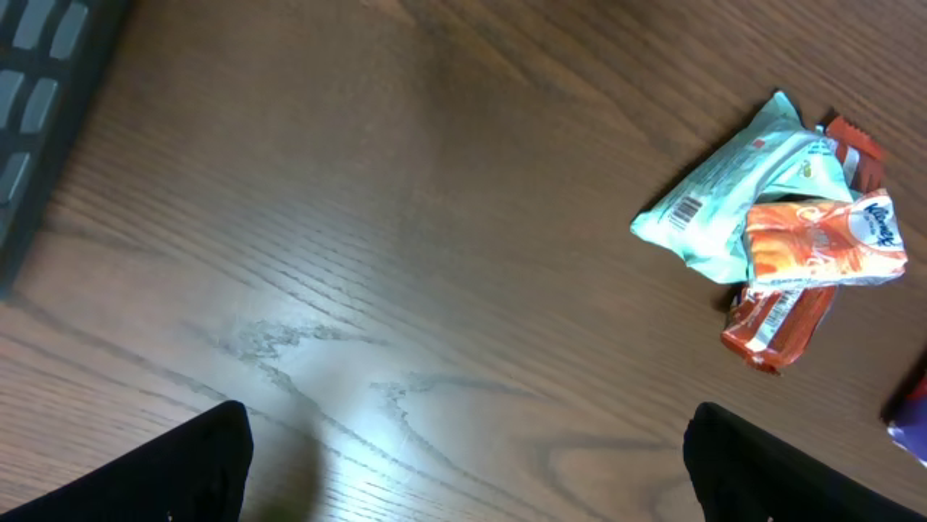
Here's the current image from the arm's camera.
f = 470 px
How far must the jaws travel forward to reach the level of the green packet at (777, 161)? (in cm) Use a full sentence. The forward distance from the fingertips along the tool axis to the green packet at (777, 161) is 19.1 cm.
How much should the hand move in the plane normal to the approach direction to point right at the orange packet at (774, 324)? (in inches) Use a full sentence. To line the gripper up with the orange packet at (774, 324) in its own frame, it should move 7.7 in to the right and 3.7 in down.
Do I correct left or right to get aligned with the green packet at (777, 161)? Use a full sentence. To reach the green packet at (777, 161), the hand has to go right.
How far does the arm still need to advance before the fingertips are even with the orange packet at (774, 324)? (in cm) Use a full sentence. The gripper's remaining advance to be level with the orange packet at (774, 324) is 17.9 cm.
